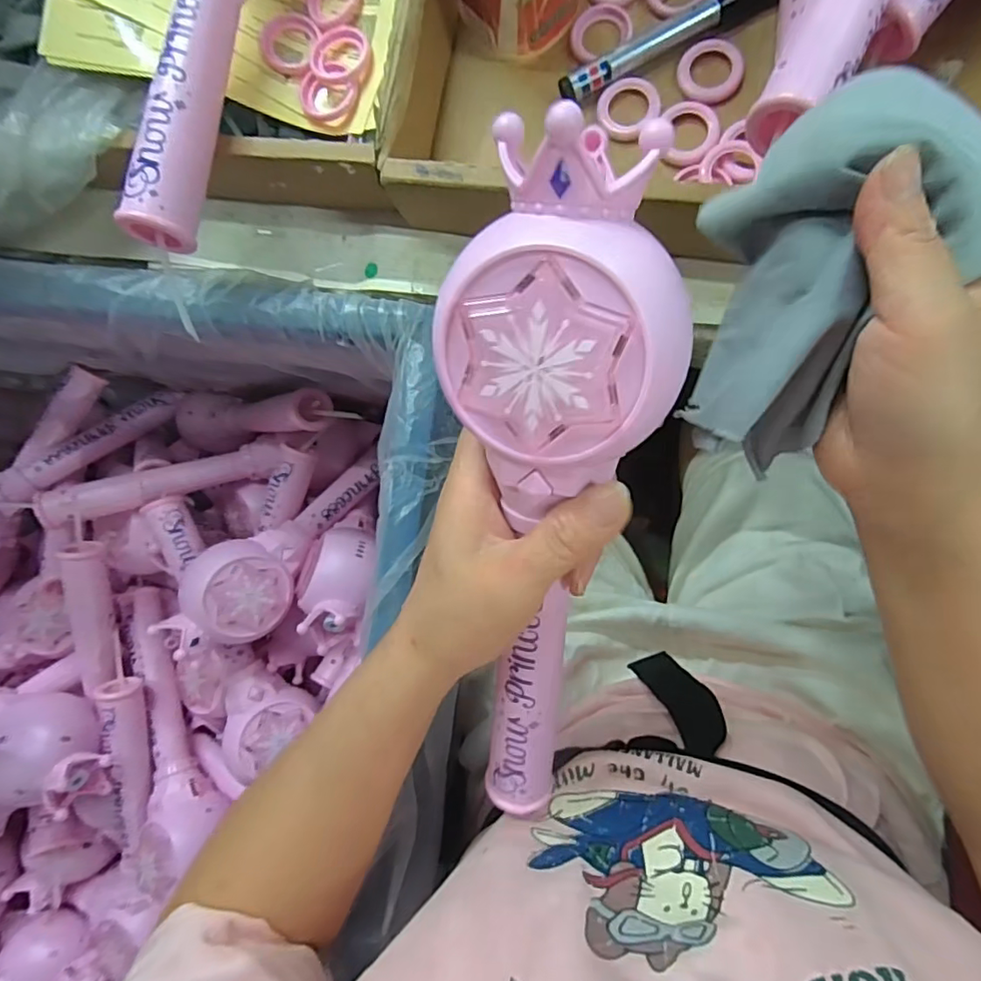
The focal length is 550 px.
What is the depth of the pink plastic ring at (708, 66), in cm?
32.3
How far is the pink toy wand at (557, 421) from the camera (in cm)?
22.9
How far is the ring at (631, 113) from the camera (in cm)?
33.0
